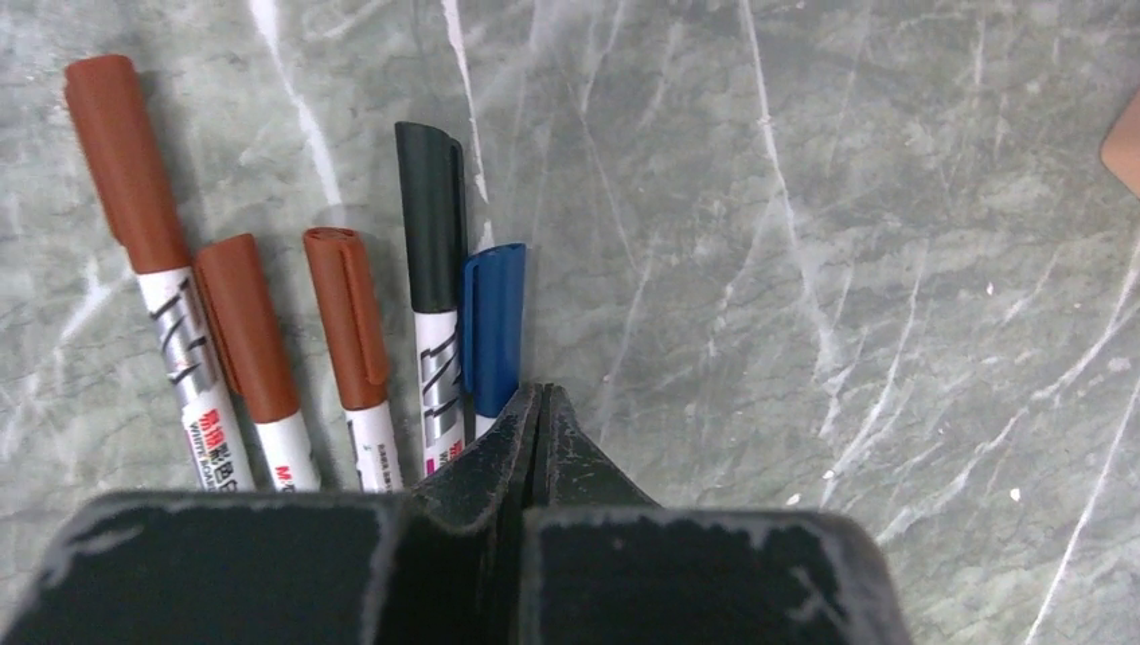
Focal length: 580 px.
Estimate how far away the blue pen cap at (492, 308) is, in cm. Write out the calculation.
Real size ≈ 4.2 cm
Opposite edges: (488, 417), (495, 248)
Size in pixels = √((495 − 488)² + (417 − 248)²) = 169 px
Depth = focal length × real size / size in pixels = 580 × 4.2 / 169 = 14.4 cm
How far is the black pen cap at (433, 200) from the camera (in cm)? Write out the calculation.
Real size ≈ 4.0 cm
Opposite edges: (427, 126), (444, 311)
Size in pixels = √((444 − 427)² + (311 − 126)²) = 186 px
Depth = focal length × real size / size in pixels = 580 × 4.0 / 186 = 12.5 cm
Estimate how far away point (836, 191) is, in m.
0.156
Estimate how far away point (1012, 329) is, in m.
0.178
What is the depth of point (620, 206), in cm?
14.5
